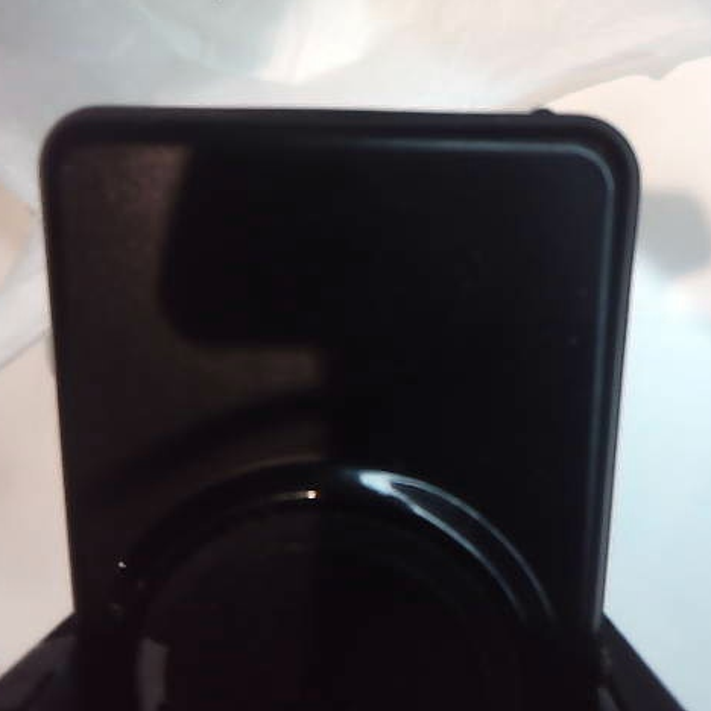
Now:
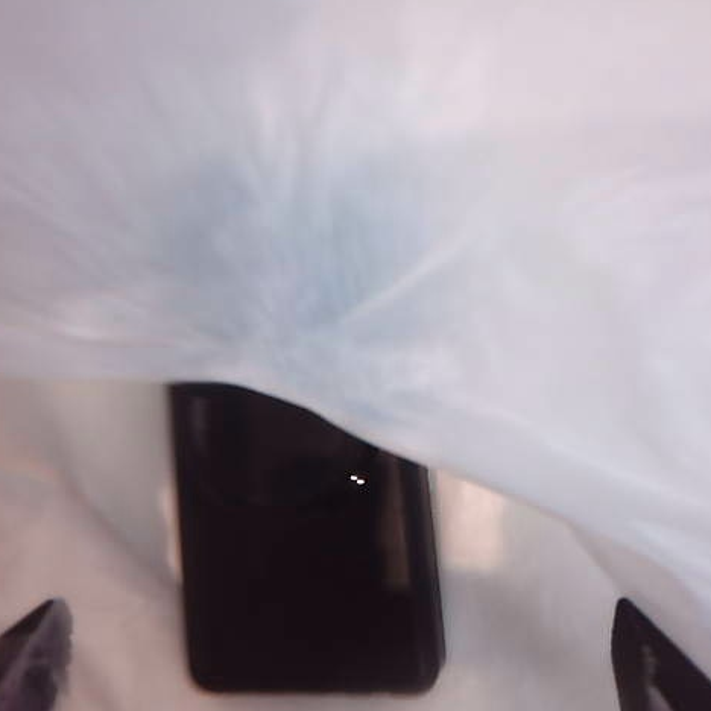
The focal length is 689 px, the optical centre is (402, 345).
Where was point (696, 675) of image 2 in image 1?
on the gripper
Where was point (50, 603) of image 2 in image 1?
on the gripper
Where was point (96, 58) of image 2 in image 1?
out of view
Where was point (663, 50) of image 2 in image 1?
out of view
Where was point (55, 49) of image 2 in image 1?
out of view
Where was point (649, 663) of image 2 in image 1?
on the gripper
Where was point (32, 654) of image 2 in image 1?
on the gripper
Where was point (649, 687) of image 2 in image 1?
on the gripper
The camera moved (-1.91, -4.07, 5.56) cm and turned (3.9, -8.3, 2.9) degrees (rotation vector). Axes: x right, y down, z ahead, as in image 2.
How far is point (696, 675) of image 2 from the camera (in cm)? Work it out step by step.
In image 1: it moves with the camera, so can't triangulate
Estimated depth ≈ 8.3 cm
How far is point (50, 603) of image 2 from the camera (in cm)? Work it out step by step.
In image 1: it moves with the camera, so can't triangulate
Estimated depth ≈ 9.3 cm
